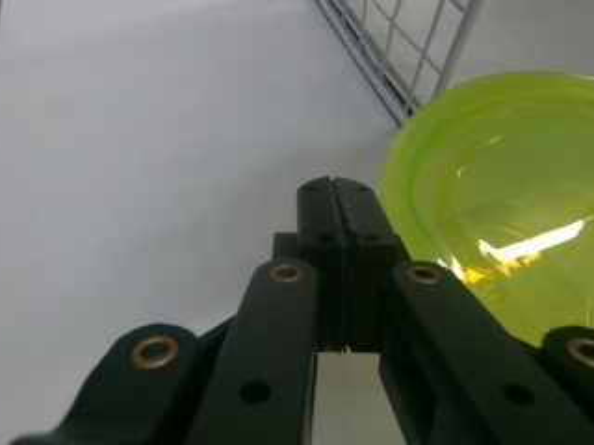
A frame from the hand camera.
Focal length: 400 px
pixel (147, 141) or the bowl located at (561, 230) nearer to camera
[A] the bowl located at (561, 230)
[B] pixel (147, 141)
A

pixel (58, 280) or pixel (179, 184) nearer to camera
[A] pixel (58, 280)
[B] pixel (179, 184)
A

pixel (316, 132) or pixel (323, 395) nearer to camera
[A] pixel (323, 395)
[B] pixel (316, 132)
A

